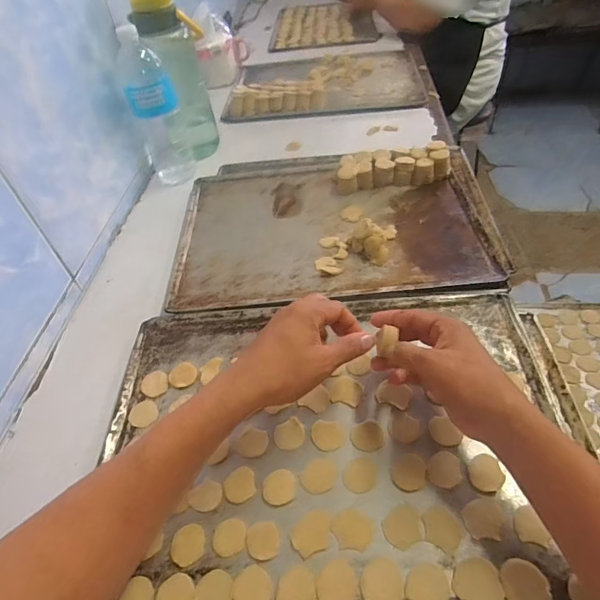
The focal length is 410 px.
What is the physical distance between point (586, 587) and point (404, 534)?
12.9cm

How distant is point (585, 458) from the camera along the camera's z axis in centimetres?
28.3

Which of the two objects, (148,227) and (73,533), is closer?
(73,533)

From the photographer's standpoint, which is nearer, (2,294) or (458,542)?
(458,542)

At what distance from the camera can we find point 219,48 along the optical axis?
3.524 ft

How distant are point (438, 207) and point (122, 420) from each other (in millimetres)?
543

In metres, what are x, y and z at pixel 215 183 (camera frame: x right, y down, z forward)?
(-0.155, -0.213, 0.752)

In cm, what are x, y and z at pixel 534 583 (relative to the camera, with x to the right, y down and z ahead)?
(18.3, 22.1, 32.0)

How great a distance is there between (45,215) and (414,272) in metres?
0.505

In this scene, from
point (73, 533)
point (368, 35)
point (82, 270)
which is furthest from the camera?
point (368, 35)

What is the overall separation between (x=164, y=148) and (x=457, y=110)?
958mm

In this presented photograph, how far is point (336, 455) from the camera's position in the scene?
40.5 cm

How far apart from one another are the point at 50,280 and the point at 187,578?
1.362 feet

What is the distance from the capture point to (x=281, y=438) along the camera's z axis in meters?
0.422

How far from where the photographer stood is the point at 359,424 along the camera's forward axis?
16.60 inches

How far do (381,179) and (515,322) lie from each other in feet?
1.133

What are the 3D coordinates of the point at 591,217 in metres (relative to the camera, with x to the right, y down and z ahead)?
(1.464, -0.413, 2.063)

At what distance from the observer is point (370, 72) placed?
3.494 feet

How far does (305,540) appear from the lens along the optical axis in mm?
356

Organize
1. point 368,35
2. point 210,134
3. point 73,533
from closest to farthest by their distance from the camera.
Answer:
point 73,533 < point 210,134 < point 368,35

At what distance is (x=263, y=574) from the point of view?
342 millimetres

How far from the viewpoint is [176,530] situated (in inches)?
14.52

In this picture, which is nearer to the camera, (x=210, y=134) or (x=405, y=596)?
(x=405, y=596)
